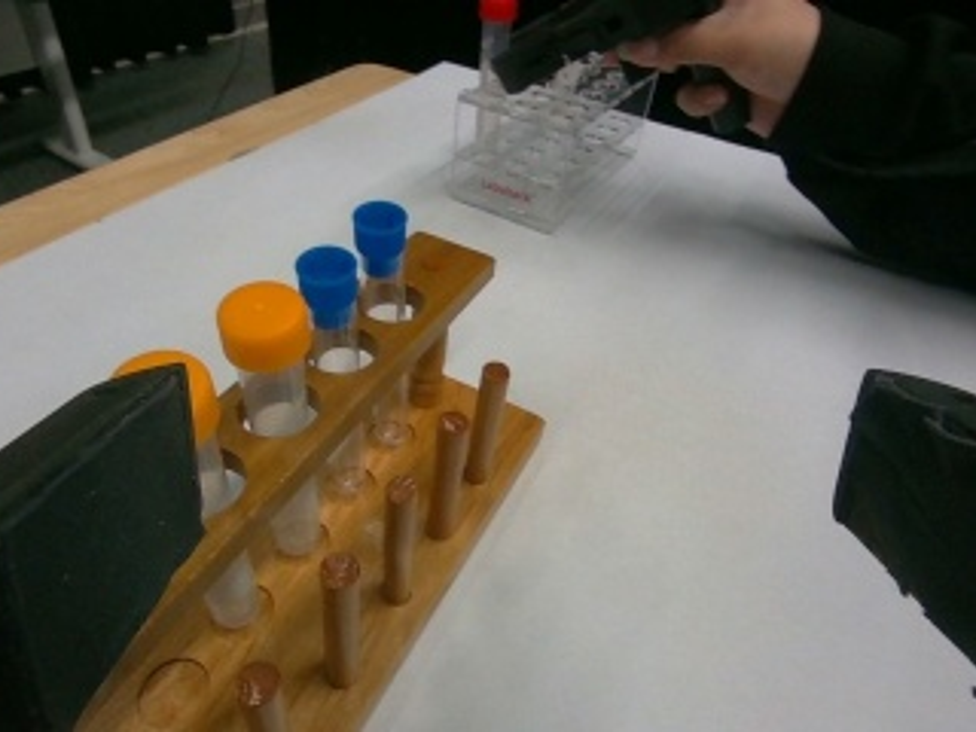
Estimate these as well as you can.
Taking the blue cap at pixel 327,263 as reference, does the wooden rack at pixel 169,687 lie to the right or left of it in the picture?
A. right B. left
B.
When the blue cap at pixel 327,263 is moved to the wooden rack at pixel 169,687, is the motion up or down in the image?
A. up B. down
B.
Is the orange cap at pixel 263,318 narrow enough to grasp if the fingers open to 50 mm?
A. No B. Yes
B.
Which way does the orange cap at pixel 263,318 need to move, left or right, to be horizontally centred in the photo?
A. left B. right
B.
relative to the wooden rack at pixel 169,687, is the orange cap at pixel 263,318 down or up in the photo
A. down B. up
B.
